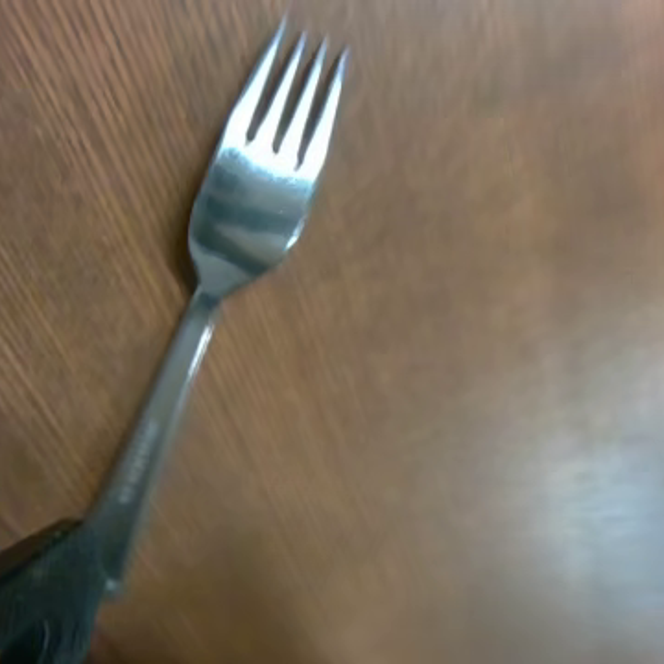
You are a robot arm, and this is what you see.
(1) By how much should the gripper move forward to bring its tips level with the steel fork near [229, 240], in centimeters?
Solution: 7.6
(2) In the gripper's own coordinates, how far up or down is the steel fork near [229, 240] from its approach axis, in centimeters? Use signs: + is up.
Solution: 2.8
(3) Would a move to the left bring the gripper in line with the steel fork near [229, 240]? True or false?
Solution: true
